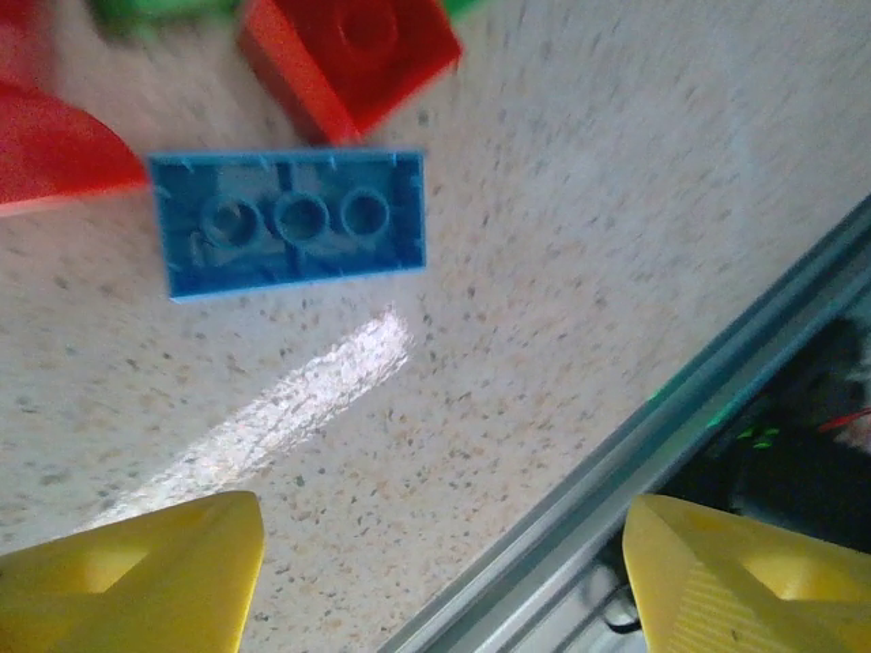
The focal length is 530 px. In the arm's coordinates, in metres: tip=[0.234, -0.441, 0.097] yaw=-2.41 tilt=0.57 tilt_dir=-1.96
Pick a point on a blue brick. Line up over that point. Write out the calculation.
Blue brick: at (252, 221)
Spot straight below the gripper: (312, 383)
Gap right in the picture: about -0.018 m
Gap up in the picture: about 0.051 m
Picture right, in the arm's axes = (cos(yaw), sin(yaw)) = (cos(-2.41), sin(-2.41)) = (-0.744, -0.668)
Picture up, in the arm's axes = (-sin(yaw), cos(yaw)) = (0.668, -0.744)
Move = gap right * picture right + gap up * picture up = -0.018 * (-0.744, -0.668) + 0.051 * (0.668, -0.744) = (0.047, -0.026) m
Target = tip + move = (0.234, -0.441) + (0.047, -0.026) = (0.281, -0.467) m
Distance to move = sqrt(0.047^2 + (-0.026)^2) = 0.054 m
Lined up before the move (within 0.02 m)? 0.054 >= 0.02, so no
